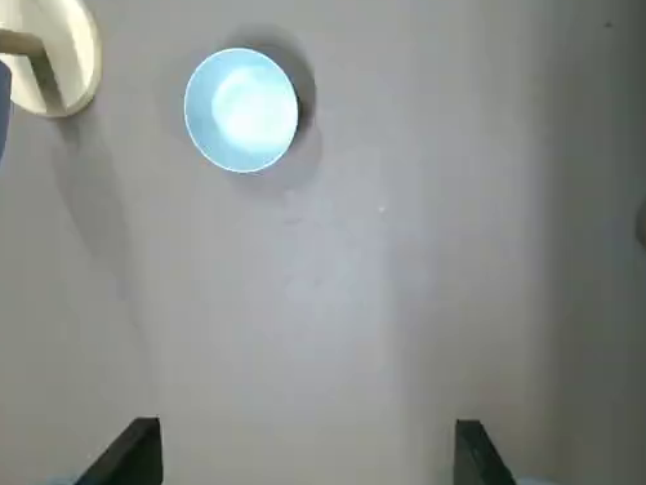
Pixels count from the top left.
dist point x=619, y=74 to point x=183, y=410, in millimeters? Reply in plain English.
My estimate is 644 mm.
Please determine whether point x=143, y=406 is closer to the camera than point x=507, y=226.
no
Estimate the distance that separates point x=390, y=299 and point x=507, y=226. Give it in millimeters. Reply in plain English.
The distance is about 152 mm.
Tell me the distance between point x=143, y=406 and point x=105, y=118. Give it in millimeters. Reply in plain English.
Around 385 mm.
